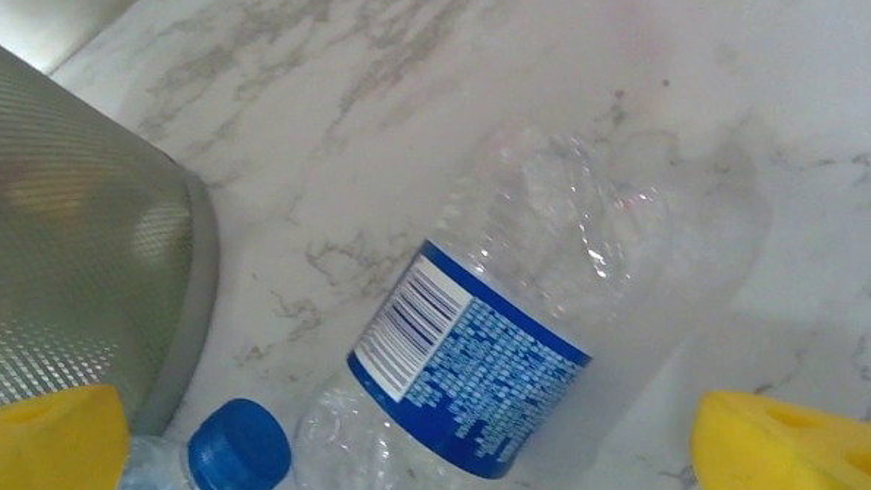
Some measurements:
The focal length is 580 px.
[request] Moving the blue cap @ column 237, row 452 which way, right or left, would make it less off-centre in the picture?
[reply] Right.
[request] Would moving the blue cap @ column 237, row 452 a bit to the right, as the camera sees it, bring it sideways closer to the blue-capped bottle @ column 537, row 252?
[reply] Yes.
